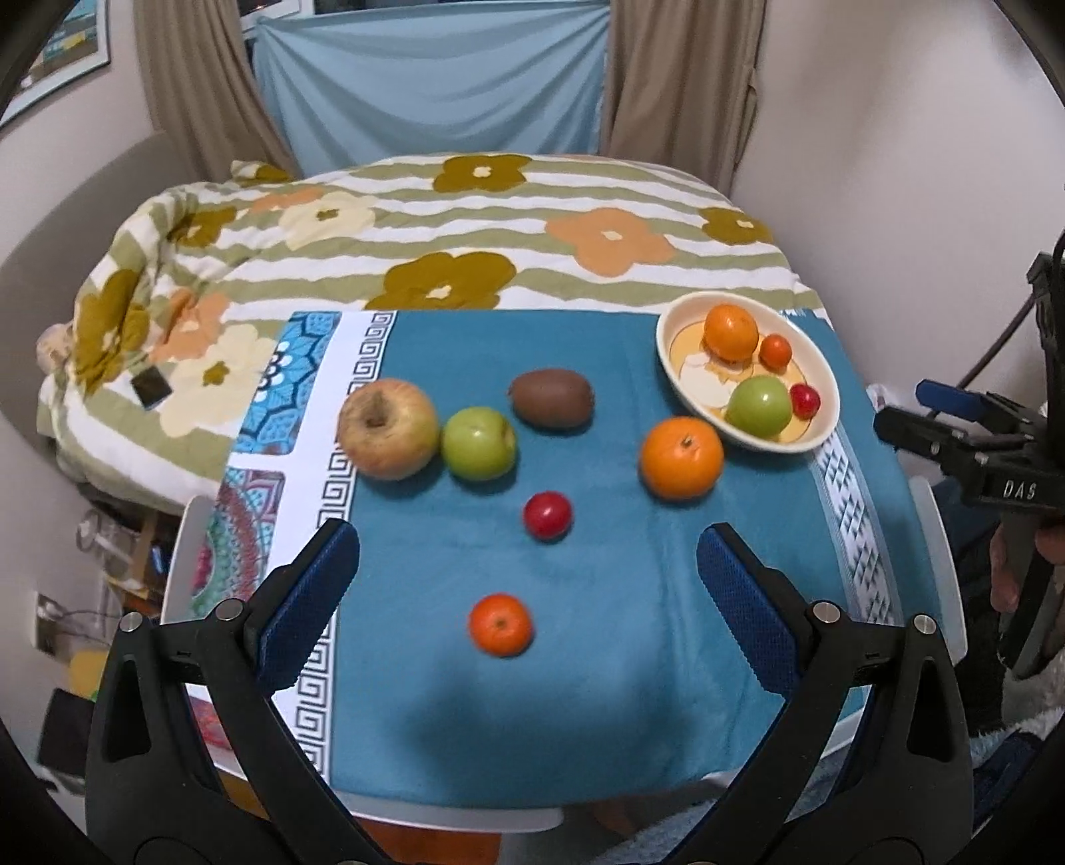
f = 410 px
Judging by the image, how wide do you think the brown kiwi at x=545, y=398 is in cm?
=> 6.4
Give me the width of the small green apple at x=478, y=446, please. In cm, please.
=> 5.1
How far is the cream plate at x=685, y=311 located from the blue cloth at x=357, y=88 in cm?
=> 147.6
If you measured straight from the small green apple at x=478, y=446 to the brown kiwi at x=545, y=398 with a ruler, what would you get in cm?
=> 7.0
